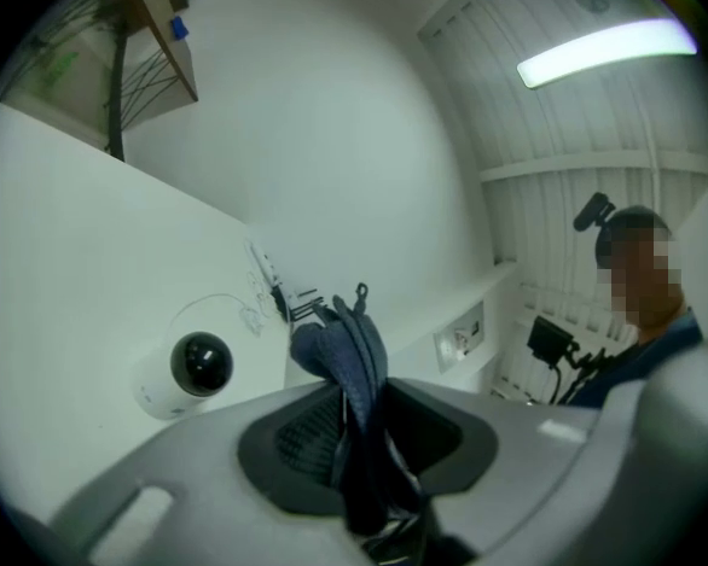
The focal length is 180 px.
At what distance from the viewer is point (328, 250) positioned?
1.088 meters

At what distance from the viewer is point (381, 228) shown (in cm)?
115.8

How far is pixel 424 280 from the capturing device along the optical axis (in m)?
1.323

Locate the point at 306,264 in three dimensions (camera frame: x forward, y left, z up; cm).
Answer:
(106.6, 28.4, 10.9)

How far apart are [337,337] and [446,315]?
1.405m

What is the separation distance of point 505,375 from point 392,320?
8.474 feet

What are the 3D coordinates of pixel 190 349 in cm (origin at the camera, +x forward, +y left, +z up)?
(12.3, 14.5, -5.7)

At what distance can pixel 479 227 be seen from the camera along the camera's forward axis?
4.682 feet

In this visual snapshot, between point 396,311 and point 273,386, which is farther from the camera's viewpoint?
point 396,311

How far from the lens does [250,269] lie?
0.691 metres

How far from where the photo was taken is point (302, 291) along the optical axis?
42.71 inches

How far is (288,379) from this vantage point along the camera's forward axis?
1.068m

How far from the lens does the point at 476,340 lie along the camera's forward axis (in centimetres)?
143.8

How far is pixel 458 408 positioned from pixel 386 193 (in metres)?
1.256

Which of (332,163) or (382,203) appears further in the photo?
(382,203)

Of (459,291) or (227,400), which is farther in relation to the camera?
(459,291)

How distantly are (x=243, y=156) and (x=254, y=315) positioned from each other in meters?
0.938
